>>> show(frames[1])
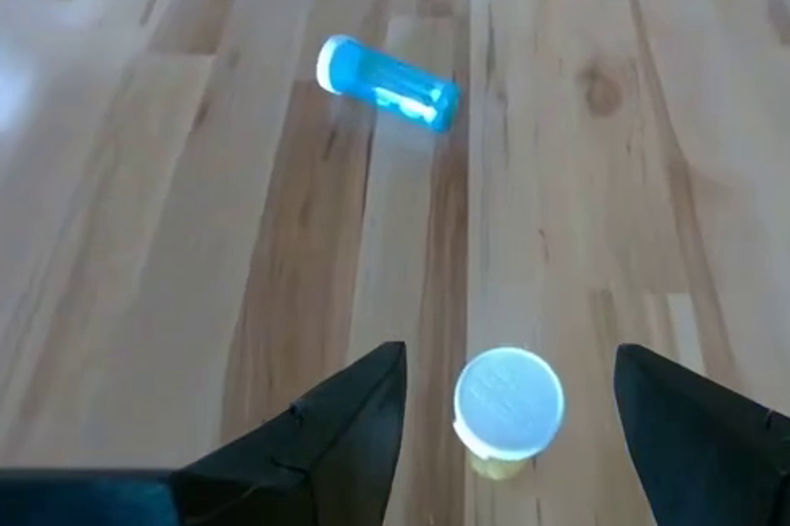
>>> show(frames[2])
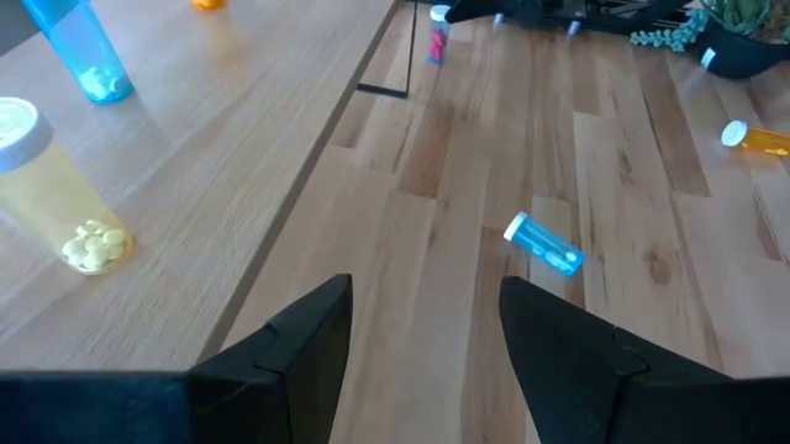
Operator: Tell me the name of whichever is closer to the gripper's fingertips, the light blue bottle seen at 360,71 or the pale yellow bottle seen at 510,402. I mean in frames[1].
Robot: the pale yellow bottle
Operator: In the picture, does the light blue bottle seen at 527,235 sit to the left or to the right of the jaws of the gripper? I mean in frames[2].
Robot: right
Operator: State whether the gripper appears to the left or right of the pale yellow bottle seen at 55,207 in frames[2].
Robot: right
